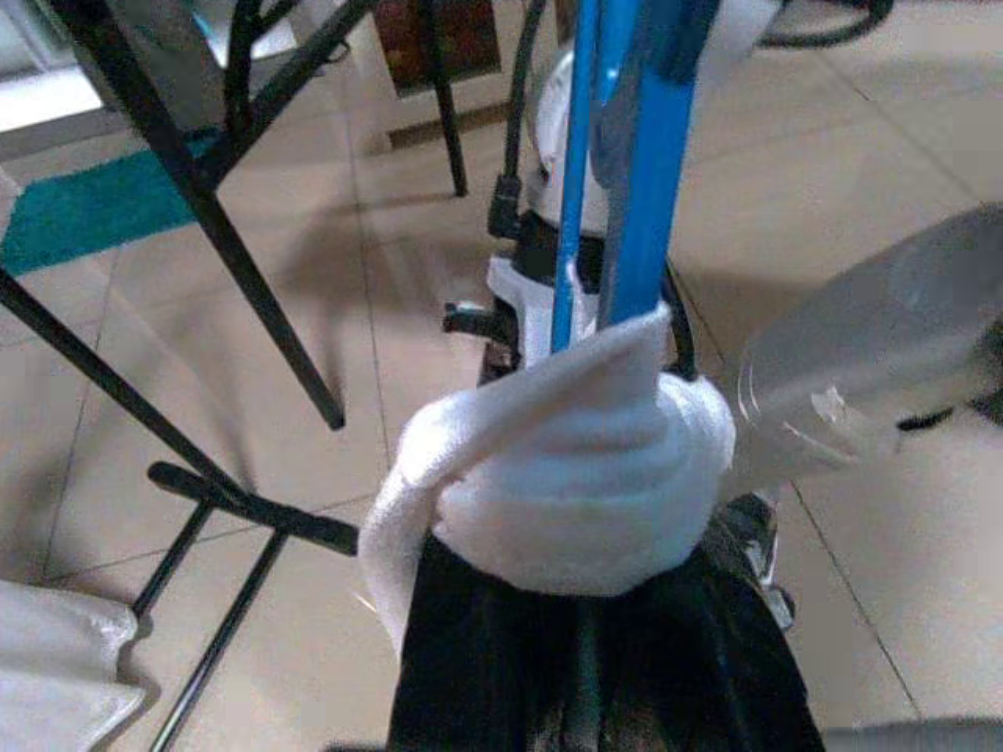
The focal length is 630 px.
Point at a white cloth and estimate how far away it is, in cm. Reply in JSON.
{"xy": [566, 477], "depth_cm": 5.9}
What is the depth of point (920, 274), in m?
0.30
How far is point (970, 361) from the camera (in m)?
0.28
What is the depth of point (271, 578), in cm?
88.8
